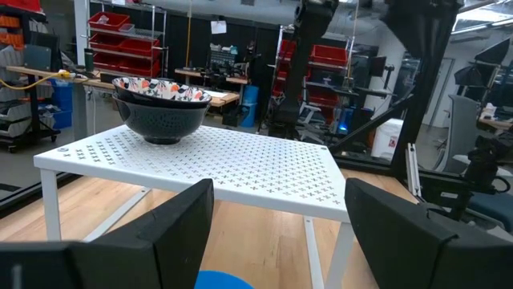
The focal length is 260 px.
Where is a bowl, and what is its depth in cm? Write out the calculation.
Position in the image: (163, 124)
Endpoints: (123, 119), (198, 127)
Span in the image = √((198 - 123)² + (127 - 119)²) = 75 px
True span ≈ 8.8 cm
Distance = focal length · true span / span in the image = 260 · 8.8 / 75 = 30.5 cm
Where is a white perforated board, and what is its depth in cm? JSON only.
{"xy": [271, 172], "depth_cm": 29.1}
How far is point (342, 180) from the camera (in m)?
0.30
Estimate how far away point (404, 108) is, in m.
0.72
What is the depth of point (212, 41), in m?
3.44
